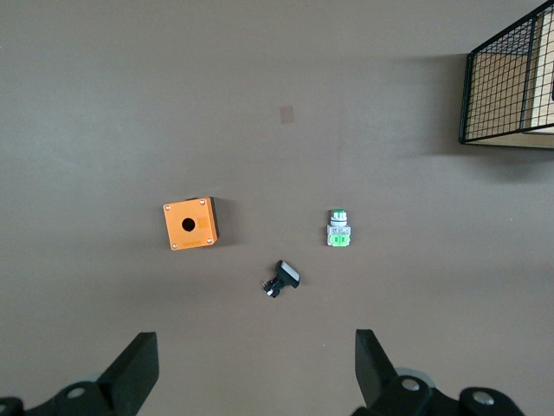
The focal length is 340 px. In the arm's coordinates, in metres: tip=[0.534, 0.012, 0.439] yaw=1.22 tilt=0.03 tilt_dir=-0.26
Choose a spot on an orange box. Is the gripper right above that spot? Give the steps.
Orange box: at (191, 221)
Where the gripper would land: (273, 217)
Gap right in the picture ~ -0.133 m
Gap up in the picture ~ 0.003 m
Picture right, in the arm's axes = (cos(yaw), sin(yaw)) = (cos(1.22), sin(1.22)) = (0.344, 0.939)
Picture up, in the arm's axes = (-sin(yaw), cos(yaw)) = (-0.939, 0.344)
Move = gap right * picture right + gap up * picture up = -0.133 * (0.344, 0.939) + 0.003 * (-0.939, 0.344) = (-0.049, -0.124) m
New position = tip + move = (0.534, 0.012) + (-0.049, -0.124) = (0.485, -0.112) m
Distance to move = sqrt((-0.049)**2 + (-0.124)**2) = 0.133 m
Lined up (within 0.02 m)? 0.133 >= 0.02, so no
